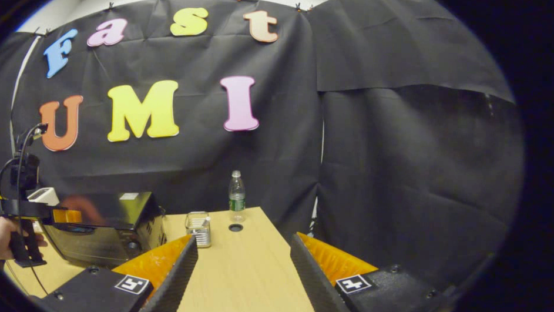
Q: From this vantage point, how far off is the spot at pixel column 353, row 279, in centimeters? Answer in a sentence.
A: The z-distance from the camera to the spot at pixel column 353, row 279 is 7 cm.
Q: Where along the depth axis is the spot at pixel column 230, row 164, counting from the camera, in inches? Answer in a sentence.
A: Seen from the camera, the spot at pixel column 230, row 164 lies at a depth of 35 in.
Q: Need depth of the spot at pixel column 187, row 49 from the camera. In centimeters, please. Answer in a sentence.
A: The estimated depth of the spot at pixel column 187, row 49 from the camera is 72 cm.
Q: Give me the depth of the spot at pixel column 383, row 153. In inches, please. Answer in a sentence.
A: The distance between the lens and the spot at pixel column 383, row 153 is 28 in.
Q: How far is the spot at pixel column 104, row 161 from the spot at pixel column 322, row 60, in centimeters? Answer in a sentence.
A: A string stretched from the spot at pixel column 104, row 161 to the spot at pixel column 322, row 60 would measure 131 cm.
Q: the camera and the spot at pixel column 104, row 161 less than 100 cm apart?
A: yes
